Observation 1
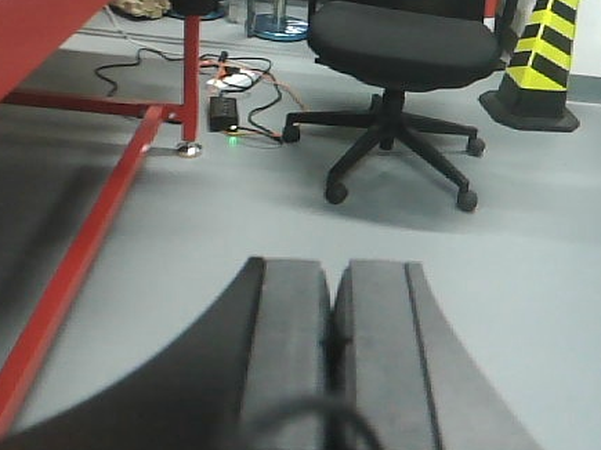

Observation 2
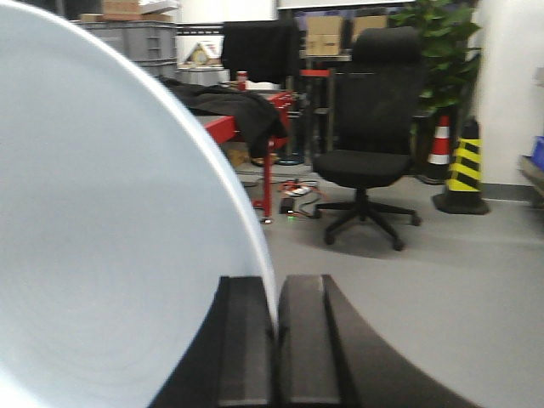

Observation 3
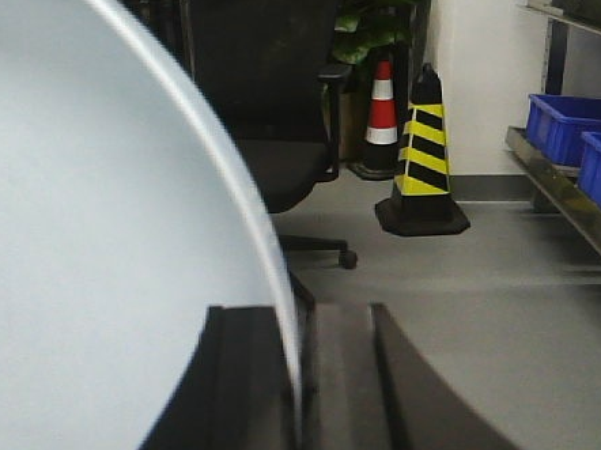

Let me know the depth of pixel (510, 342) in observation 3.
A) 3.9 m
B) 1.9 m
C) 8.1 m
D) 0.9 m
B

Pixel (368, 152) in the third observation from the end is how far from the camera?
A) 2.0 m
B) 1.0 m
A

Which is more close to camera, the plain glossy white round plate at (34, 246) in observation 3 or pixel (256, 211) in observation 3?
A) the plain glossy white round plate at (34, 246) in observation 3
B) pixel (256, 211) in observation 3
B

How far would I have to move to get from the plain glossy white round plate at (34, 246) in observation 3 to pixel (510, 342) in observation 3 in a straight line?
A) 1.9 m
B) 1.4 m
A

